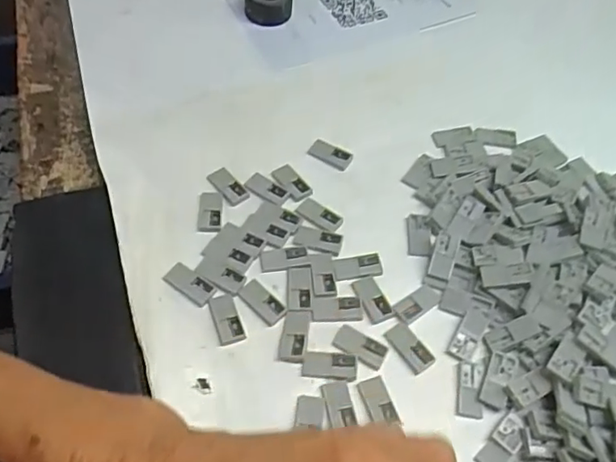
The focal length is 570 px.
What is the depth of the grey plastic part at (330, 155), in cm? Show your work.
Endpoints: (312, 144), (349, 163)
True size ≈ 2.9 cm
Size in pixels = √((349 - 312)² + (163 - 144)²) = 42 px
Depth = focal length · true size / size in pixels = 570 · 2.9 / 42 = 39.4 cm
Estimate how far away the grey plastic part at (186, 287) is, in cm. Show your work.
Endpoints: (170, 269), (209, 299)
True size ≈ 2.7 cm
Size in pixels = √((209 - 170)² + (299 - 269)²) = 49 px
Depth = focal length · true size / size in pixels = 570 · 2.7 / 49 = 31.4 cm
